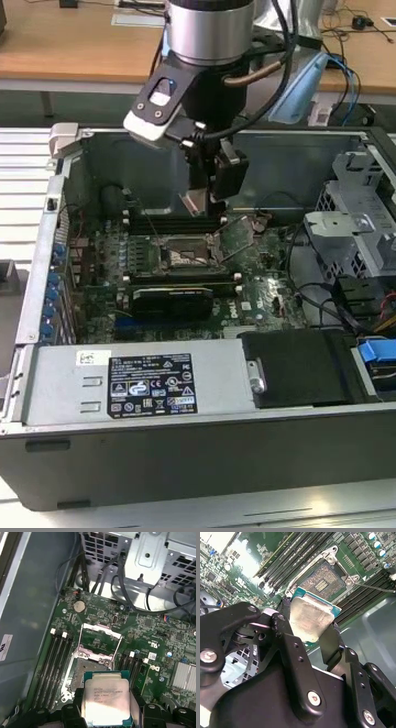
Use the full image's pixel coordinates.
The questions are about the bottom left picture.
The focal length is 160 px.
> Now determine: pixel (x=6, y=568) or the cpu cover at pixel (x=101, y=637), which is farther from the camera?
The cpu cover at pixel (x=101, y=637)
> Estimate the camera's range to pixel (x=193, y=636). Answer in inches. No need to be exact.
About 11 in
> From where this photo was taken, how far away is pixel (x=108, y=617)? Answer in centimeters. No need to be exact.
About 28 cm
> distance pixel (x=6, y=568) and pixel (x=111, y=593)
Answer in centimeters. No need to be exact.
About 19 cm
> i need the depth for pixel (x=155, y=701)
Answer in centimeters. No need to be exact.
About 26 cm
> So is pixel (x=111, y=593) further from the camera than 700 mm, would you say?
No
